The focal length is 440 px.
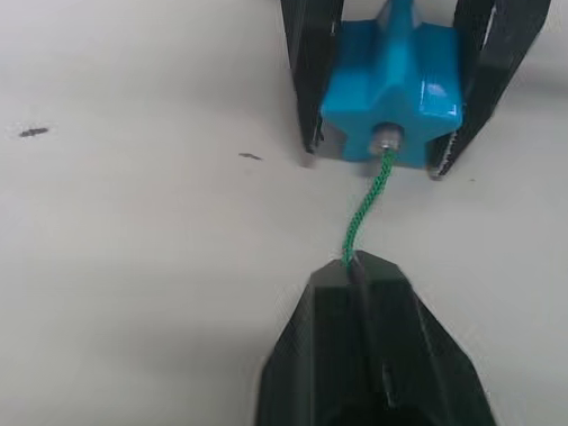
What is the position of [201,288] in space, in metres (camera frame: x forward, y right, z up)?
(0.103, -0.019, -0.017)

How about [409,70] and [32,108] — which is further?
[32,108]

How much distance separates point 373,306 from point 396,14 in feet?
0.226

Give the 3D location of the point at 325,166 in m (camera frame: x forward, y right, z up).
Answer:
(0.118, 0.011, 0.012)

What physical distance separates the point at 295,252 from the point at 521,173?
0.064m

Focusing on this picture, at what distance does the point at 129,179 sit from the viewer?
12.0 centimetres

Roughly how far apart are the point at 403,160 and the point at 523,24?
40 millimetres

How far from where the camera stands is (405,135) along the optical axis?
105mm

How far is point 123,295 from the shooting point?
104 mm

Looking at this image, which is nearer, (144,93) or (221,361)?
(221,361)

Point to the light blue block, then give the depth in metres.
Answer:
(394, 73), 0.094 metres

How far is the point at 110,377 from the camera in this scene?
9.5cm

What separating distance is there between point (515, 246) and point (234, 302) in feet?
0.226

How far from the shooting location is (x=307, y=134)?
110 mm

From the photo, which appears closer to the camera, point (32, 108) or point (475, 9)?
point (475, 9)

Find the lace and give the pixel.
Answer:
(364, 205)

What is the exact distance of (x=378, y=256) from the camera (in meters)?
0.104

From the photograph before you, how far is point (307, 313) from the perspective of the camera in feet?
0.241

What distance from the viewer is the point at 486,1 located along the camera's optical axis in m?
0.095
